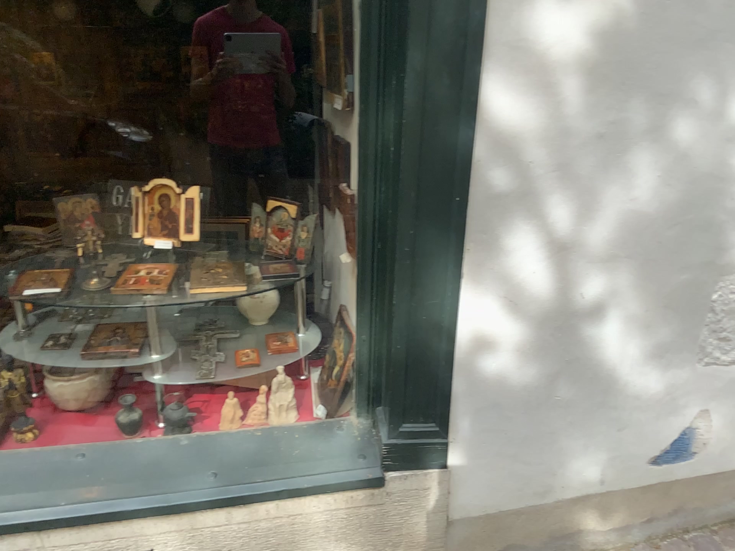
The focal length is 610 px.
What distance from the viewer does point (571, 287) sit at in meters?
1.48

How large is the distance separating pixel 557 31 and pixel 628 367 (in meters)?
0.88

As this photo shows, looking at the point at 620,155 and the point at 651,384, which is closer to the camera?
the point at 620,155

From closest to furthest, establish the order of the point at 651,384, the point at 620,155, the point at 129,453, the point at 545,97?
the point at 545,97, the point at 620,155, the point at 129,453, the point at 651,384

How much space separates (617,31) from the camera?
126cm

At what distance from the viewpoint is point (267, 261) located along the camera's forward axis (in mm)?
1769

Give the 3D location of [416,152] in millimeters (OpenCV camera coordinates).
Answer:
(116, -261, 1283)

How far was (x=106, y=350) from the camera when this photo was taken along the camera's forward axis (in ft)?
5.32

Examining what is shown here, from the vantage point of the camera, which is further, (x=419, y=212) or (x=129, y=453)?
(x=129, y=453)

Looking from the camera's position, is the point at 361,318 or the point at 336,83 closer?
the point at 336,83

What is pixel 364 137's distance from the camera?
4.79ft

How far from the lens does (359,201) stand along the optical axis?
1548 millimetres

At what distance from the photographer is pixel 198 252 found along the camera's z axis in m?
1.74

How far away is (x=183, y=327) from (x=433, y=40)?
112 centimetres

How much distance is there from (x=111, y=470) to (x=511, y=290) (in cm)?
106

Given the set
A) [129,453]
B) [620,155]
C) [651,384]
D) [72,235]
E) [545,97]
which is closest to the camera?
[545,97]

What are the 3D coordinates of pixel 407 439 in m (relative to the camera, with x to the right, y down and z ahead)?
(0.12, 0.41, 1.53)

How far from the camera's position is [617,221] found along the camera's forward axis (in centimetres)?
143

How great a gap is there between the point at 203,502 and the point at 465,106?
1091 millimetres

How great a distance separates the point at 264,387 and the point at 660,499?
48.5 inches

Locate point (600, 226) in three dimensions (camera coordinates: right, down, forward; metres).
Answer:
(0.56, -0.12, 1.43)

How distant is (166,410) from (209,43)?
1018mm

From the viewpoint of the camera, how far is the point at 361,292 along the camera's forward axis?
164 centimetres
